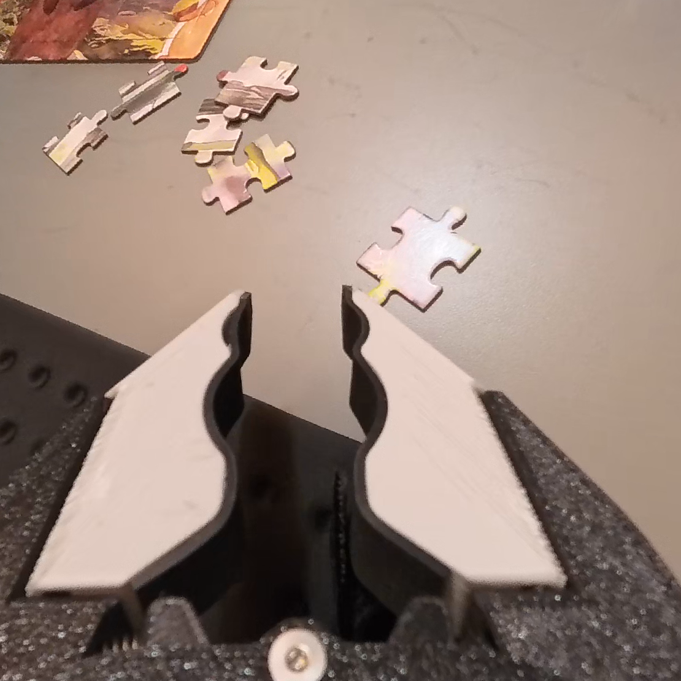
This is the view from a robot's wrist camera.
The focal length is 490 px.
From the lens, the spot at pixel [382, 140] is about 0.215 m away.
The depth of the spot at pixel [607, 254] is 0.172 m.
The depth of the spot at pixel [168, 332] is 0.204 m.
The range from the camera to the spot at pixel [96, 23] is 0.311 m.
